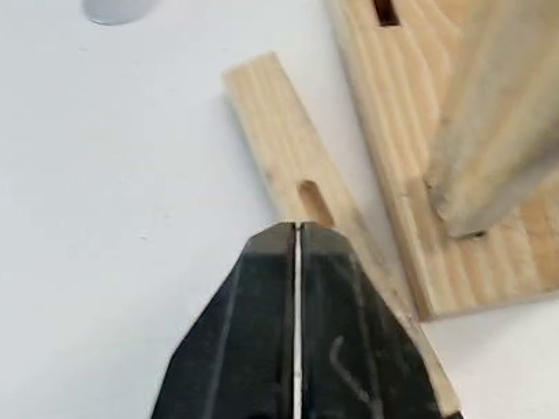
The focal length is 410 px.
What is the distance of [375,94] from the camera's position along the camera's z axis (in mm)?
217

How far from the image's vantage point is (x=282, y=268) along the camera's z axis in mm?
75

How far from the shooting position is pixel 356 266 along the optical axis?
0.246 feet

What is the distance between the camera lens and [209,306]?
69mm

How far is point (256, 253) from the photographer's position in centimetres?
7.9

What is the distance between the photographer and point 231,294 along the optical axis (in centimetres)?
7.1

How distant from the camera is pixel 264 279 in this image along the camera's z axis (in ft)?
0.238

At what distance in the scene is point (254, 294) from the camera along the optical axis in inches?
2.75

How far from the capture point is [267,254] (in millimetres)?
78
